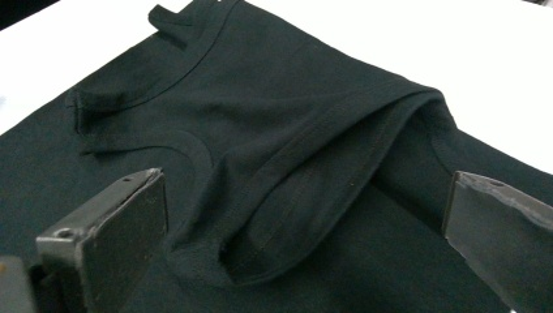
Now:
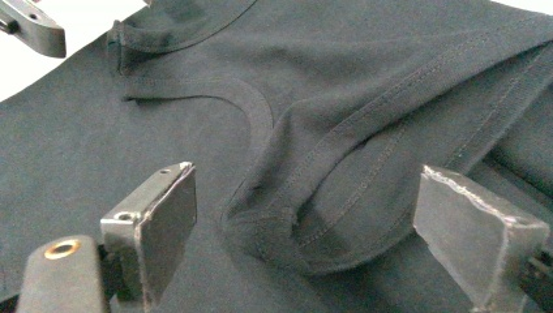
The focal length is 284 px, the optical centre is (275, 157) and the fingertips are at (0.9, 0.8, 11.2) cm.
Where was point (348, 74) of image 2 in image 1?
[269, 125]
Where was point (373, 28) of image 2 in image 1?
[288, 86]
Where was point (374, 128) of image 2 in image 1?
[291, 167]
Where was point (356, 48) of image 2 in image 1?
[273, 104]
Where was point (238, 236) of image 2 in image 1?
[178, 265]
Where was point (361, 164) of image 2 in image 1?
[284, 196]
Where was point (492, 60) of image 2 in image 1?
[363, 113]
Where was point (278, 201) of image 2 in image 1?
[214, 233]
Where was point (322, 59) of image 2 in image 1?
[249, 113]
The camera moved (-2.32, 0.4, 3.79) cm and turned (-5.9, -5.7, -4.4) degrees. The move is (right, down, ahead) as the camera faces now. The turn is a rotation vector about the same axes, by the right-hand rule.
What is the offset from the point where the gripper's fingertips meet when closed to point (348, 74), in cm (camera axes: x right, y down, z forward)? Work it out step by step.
In image 1: (269, 125)
Lens distortion: small
Corrected for the turn = (269, 125) rotated by (5.9, 5.7, 4.4) degrees = (301, 95)
Parallax in x = 301 − 348 = -47 px
Pixels from centre = 301 − 275 = 26 px
Depth = (focal length × move right − pixels from centre × move ahead) / parallax = (284 × (-2.32) − 26 × 3.79) / (-47) = (-658.88 − 98.54) / (-47) = -757.42 / (-47) = 16.1 cm
Right of the camera = (x − centre x) × depth / focal length = (348 − 275) × 16.1 / 284 = 4.1 cm
Down from the camera = (y − centre y) × depth / focal length = (74 − 157) × 16.1 / 284 = -4.7 cm
Offset = (right, down, depth) − fingertips = (4.1, -4.7, 16.1) − (0.9, 0.8, 11.2) = (3.2, -5.5, 4.9) cm
Is that point where the fingertips would close? no
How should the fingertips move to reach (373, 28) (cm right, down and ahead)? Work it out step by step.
In image 1: (288, 86)
Lens distortion: small
Corrected for the turn = (288, 86) rotated by (5.9, 5.7, 4.4) degrees = (324, 55)
Parallax in x = 324 − 373 = -49 px
Pixels from centre = 324 − 275 = 49 px
Depth = (focal length × move right − pixels from centre × move ahead) / parallax = (284 × (-2.32) − 49 × 3.79) / (-49) = (-658.88 − 185.71) / (-49) = -844.59 / (-49) = 17.2 cm
Right of the camera = (x − centre x) × depth / focal length = (373 − 275) × 17.2 / 284 = 5.9 cm
Down from the camera = (y − centre y) × depth / focal length = (28 − 157) × 17.2 / 284 = -7.8 cm
Offset = (right, down, depth) − fingertips = (5.9, -7.8, 17.2) − (0.9, 0.8, 11.2) = (5.0, -8.6, 6.0) cm
Is that point where the fingertips would close? no
